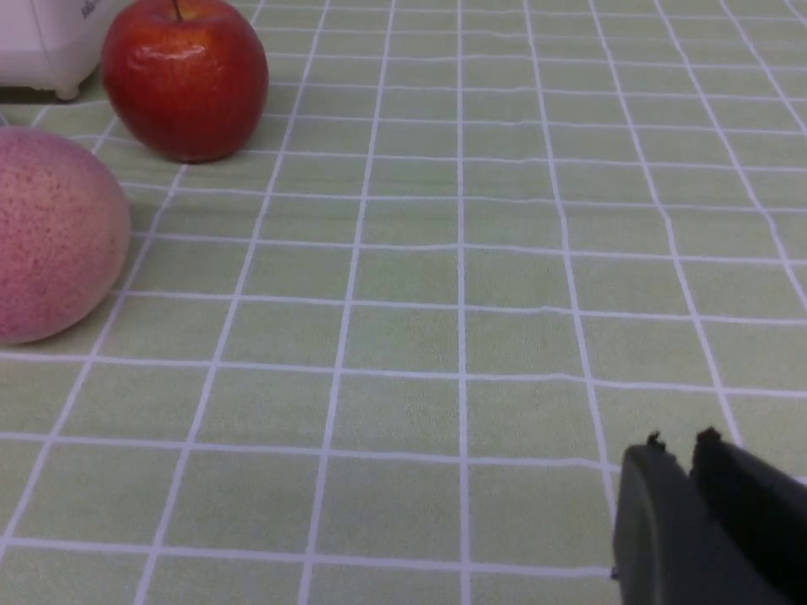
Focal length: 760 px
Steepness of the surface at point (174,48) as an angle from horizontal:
46°
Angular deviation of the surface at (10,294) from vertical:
12°
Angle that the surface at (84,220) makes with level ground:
68°
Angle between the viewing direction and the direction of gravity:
48°
